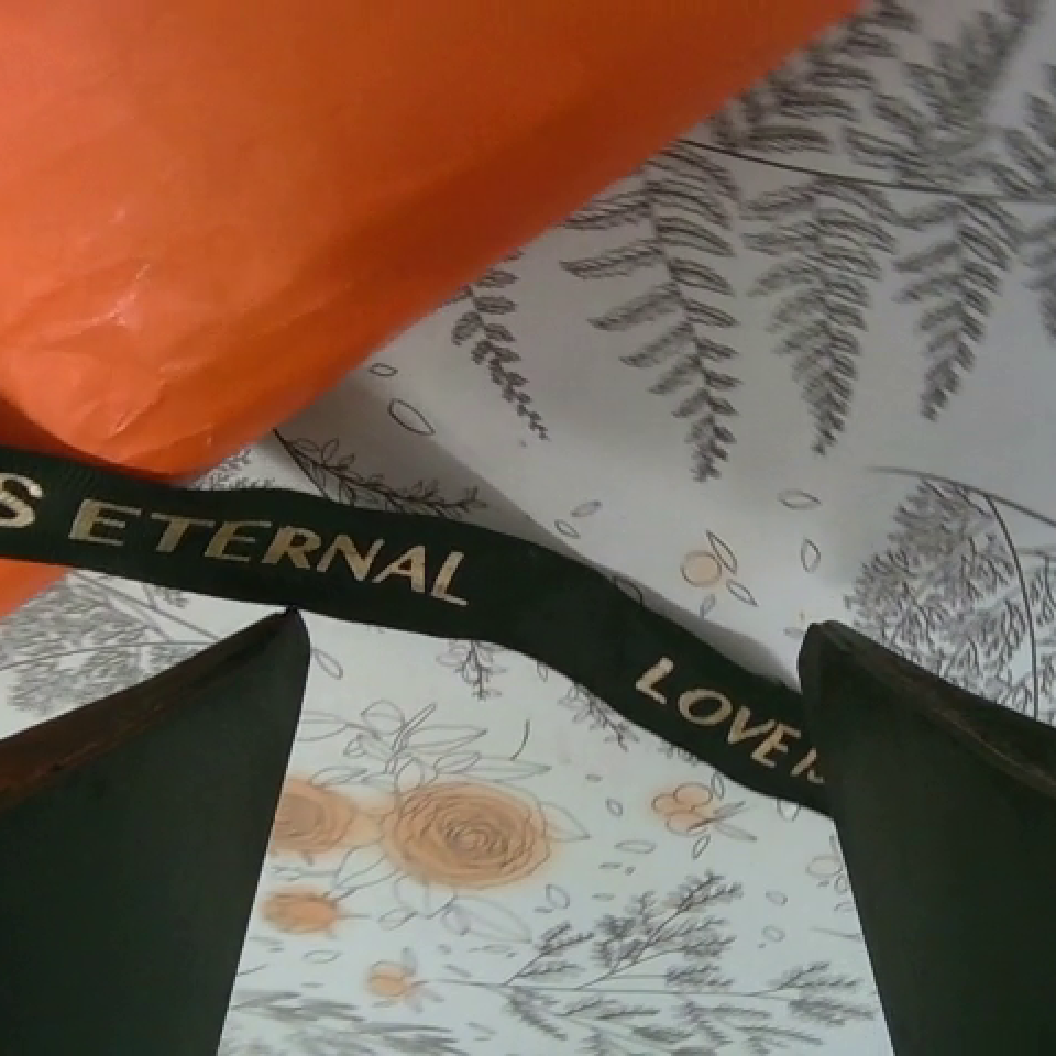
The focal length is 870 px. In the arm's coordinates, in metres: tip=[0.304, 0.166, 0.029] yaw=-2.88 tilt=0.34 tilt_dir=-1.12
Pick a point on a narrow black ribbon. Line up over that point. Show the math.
Narrow black ribbon: pixel (436, 577)
Where the gripper would land: (555, 597)
Offset right in the picture ≈ -0.021 m
Offset up in the picture ≈ 0.007 m
Picture right, in the arm's axes = (cos(yaw), sin(yaw)) = (cos(-2.88), sin(-2.88)) = (-0.966, -0.259)
Picture up, in the arm's axes = (-sin(yaw), cos(yaw)) = (0.259, -0.966)
Move = offset right × picture right + offset up × picture up = -0.021 × (-0.966, -0.259) + 0.007 × (0.259, -0.966) = (0.022, -0.001) m
New position = tip + move = (0.304, 0.166) + (0.022, -0.001) = (0.326, 0.165) m
Distance to move = √(0.022² + (-0.001)²) = 0.022 m
Already lined up (within 0.02 m)? 0.022 ≥ 0.02, so no
